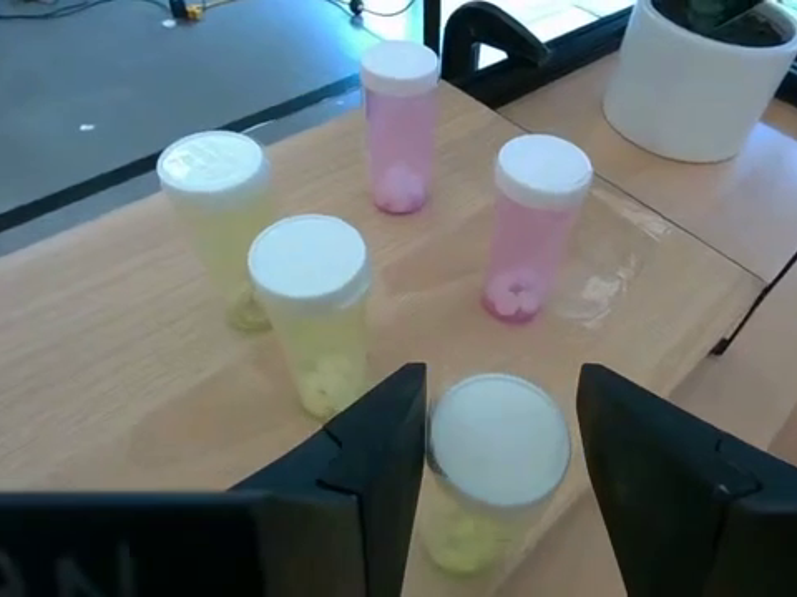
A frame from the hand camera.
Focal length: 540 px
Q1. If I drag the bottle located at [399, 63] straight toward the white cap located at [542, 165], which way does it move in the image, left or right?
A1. Right

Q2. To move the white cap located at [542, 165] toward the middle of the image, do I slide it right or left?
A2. Left

